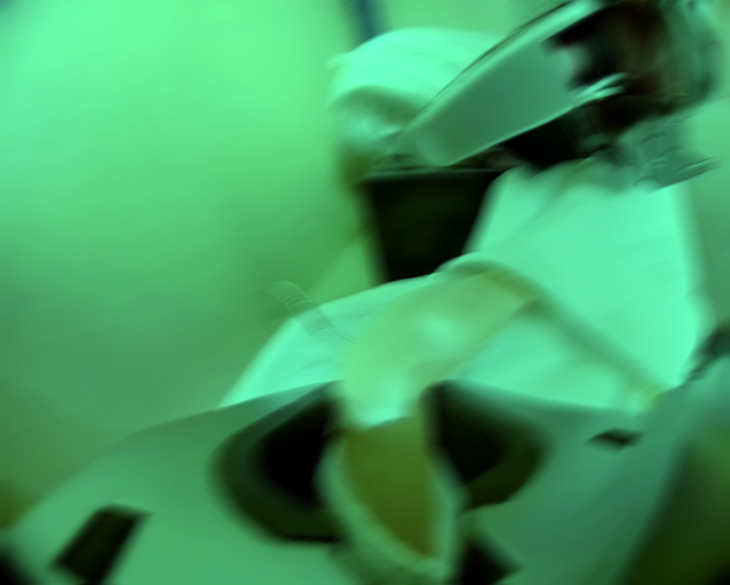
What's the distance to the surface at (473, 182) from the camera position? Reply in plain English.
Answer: The distance from the camera to the surface at (473, 182) comes out to 187 mm.
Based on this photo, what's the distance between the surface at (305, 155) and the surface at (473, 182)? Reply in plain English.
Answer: The 3D distance between the surface at (305, 155) and the surface at (473, 182) comes to 281 mm.
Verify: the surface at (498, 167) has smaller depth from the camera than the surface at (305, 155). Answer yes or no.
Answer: yes
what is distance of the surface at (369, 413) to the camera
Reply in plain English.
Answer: From the viewpoint of this photo, the surface at (369, 413) is 86 mm away.
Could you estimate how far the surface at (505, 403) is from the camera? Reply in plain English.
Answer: In camera coordinates, the surface at (505, 403) has a depth of 60 mm.
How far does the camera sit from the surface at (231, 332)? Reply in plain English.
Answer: The photo places the surface at (231, 332) at a depth of 261 mm.
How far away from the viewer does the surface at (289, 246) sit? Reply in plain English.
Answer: The distance from the camera to the surface at (289, 246) is 333 mm.
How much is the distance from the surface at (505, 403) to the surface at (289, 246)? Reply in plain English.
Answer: The direct distance between the surface at (505, 403) and the surface at (289, 246) works out to 345 mm.
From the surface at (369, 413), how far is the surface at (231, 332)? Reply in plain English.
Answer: The straight-line distance between the surface at (369, 413) and the surface at (231, 332) is 256 mm.
